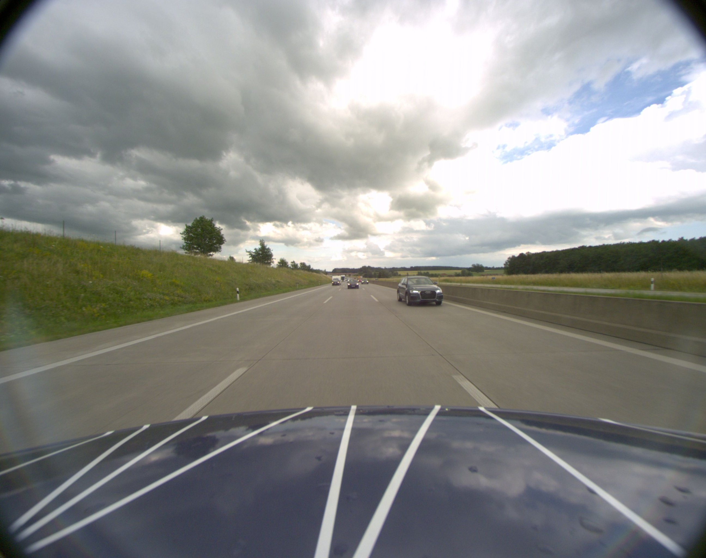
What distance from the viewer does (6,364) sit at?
549cm

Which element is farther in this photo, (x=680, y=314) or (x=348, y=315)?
(x=348, y=315)

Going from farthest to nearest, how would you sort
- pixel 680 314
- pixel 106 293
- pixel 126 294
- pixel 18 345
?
1. pixel 126 294
2. pixel 106 293
3. pixel 18 345
4. pixel 680 314

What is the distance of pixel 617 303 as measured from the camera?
5.91 meters

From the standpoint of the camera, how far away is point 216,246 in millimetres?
44117

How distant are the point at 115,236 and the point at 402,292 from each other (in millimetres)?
25768

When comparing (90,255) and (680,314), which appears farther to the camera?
(90,255)

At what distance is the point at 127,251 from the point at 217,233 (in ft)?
71.7

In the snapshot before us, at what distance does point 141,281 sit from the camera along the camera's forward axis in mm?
17834

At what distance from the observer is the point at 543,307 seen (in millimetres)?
7885

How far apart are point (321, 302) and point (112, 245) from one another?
1958cm

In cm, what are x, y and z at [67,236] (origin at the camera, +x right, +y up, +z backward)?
(-2130, 333, -1838)

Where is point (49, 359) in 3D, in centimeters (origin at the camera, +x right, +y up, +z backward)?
(-714, -181, -579)

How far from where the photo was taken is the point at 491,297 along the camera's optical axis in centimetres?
1097

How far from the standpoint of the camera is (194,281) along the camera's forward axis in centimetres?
2303

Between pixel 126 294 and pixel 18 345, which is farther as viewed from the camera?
pixel 126 294

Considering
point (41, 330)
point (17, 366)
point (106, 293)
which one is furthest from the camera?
point (106, 293)

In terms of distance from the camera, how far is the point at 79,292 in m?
12.6

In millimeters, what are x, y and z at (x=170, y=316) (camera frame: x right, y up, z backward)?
(-8983, -1681, -12133)

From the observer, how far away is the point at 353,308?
45.2 feet

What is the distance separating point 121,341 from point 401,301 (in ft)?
44.9

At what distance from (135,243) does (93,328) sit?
19.8m

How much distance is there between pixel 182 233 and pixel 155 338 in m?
42.2
